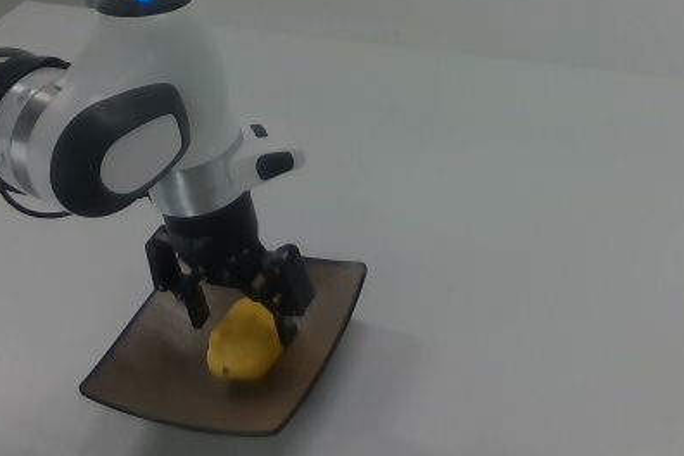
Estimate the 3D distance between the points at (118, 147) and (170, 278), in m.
0.27
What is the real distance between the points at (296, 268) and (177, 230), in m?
0.11
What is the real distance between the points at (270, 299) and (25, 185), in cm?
25.2
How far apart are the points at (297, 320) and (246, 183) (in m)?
0.16
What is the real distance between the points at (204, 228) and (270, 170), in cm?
7.0
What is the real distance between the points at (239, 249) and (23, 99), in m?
0.23
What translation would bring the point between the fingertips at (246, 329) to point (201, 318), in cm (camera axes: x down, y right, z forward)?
-0.7, -4.3, 1.1
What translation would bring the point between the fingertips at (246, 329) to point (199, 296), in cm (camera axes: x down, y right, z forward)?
-2.9, -4.3, 0.5
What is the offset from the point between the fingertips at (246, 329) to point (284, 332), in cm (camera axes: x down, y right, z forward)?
-0.5, 3.7, -3.7
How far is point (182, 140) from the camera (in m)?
0.76
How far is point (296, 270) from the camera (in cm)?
88.7
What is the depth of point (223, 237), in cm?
85.0
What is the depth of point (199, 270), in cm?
89.7
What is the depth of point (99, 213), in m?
0.73
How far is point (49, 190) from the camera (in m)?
0.71
